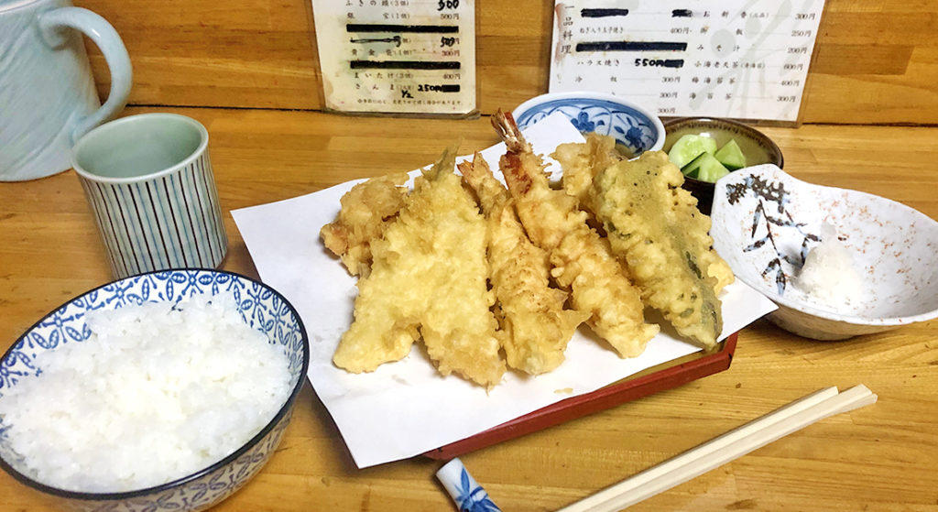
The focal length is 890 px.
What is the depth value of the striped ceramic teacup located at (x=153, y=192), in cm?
41.8 centimeters
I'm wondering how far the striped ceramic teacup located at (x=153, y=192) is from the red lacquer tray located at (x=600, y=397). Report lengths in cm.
22.8 centimeters
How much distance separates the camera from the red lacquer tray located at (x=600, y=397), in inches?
15.4 inches
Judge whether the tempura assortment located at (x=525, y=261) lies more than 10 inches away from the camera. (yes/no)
yes
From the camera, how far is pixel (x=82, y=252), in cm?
50.3 centimeters
